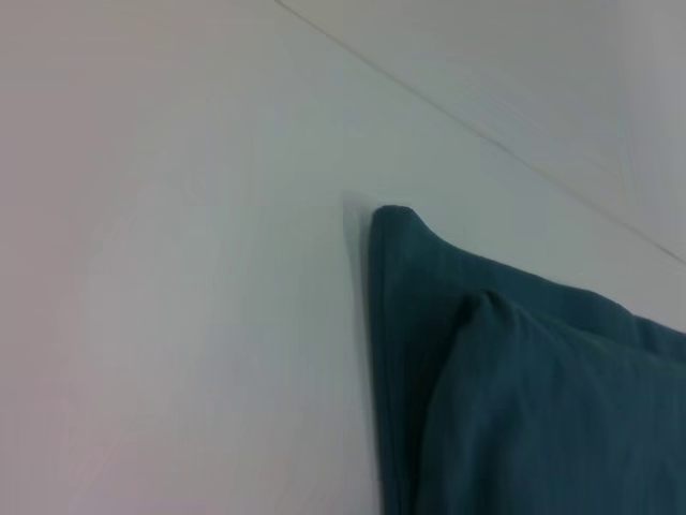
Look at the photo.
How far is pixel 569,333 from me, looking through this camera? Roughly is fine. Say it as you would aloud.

Two hundred eighty-one millimetres

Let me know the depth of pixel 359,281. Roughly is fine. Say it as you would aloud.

Two hundred thirty-five millimetres

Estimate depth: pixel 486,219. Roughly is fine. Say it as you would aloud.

Three hundred five millimetres

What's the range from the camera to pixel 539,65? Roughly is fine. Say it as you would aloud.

Four hundred thirty-two millimetres

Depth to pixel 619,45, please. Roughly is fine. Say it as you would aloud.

Five hundred fifty-four millimetres

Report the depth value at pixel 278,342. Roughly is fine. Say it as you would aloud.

Two hundred one millimetres

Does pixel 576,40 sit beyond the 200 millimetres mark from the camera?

Yes

